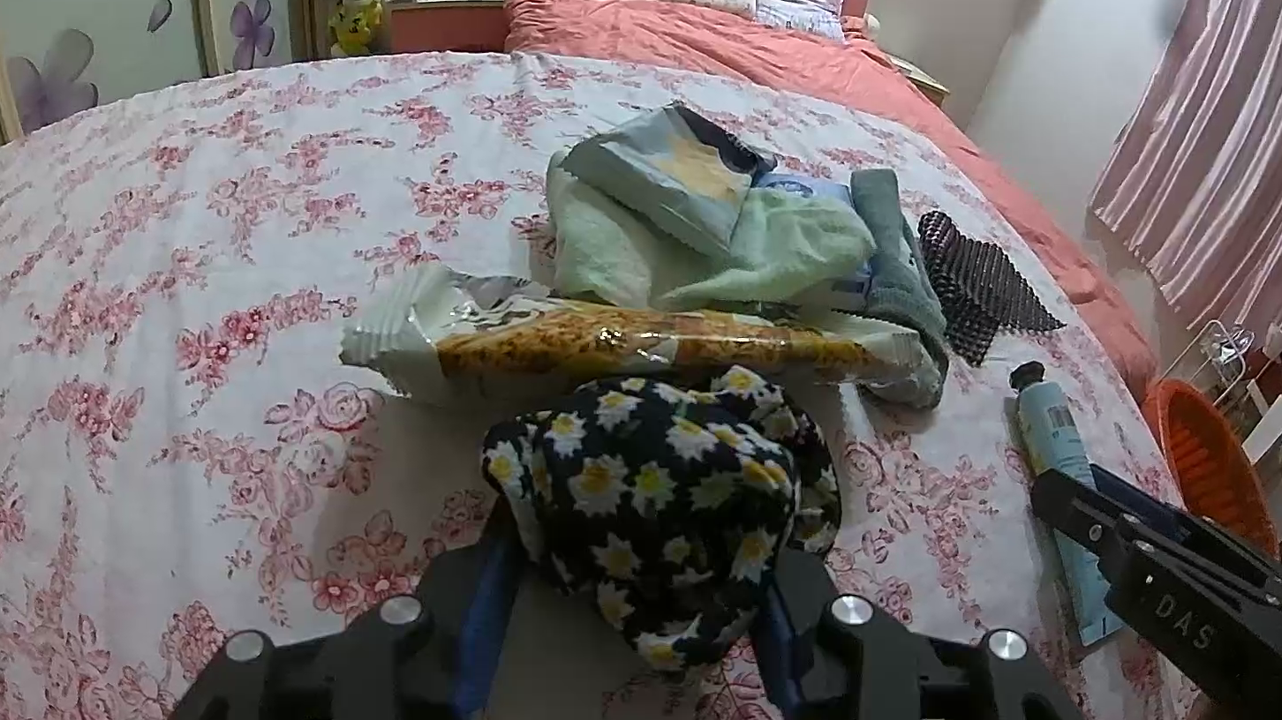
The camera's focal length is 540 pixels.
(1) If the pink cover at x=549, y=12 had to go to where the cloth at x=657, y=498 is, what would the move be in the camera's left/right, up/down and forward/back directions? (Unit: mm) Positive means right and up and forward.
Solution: +223, -1042, -1156
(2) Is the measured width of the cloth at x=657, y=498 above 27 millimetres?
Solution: yep
